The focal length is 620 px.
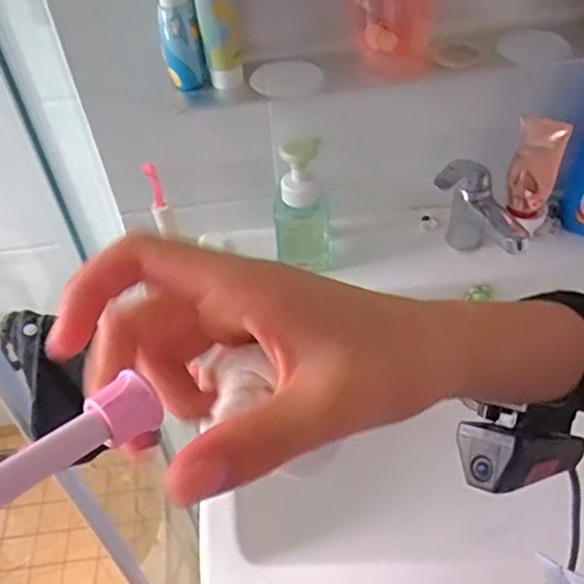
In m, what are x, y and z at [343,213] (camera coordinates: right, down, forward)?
(0.072, -0.109, 0.860)

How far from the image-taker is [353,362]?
193 millimetres

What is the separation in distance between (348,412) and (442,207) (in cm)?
72.7

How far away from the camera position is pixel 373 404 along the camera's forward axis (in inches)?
7.69

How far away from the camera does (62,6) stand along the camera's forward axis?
0.63 metres

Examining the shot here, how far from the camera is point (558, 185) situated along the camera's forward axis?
0.82m

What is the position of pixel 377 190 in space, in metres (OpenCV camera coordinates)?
(0.116, -0.138, 0.838)

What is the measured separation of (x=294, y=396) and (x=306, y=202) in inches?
23.63

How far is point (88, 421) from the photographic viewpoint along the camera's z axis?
6.75 inches

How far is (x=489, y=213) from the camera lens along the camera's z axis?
752 mm

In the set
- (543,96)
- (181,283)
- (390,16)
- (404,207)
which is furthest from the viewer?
(404,207)

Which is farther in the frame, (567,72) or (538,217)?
(538,217)

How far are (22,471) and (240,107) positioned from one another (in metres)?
0.56

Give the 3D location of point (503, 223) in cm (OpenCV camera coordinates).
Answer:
(25.2, -8.1, 73.4)

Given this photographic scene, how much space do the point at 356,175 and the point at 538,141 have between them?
22.7 centimetres

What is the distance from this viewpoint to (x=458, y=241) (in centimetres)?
83.2

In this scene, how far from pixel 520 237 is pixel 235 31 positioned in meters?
0.38

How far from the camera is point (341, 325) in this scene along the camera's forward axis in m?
0.20

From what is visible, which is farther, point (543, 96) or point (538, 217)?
point (538, 217)

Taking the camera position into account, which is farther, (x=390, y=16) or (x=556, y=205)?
(x=556, y=205)

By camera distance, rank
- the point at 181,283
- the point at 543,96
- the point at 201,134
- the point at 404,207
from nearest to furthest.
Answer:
the point at 181,283, the point at 543,96, the point at 201,134, the point at 404,207

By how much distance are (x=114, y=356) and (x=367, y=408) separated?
8.7 centimetres

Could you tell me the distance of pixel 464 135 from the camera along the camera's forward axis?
758 mm
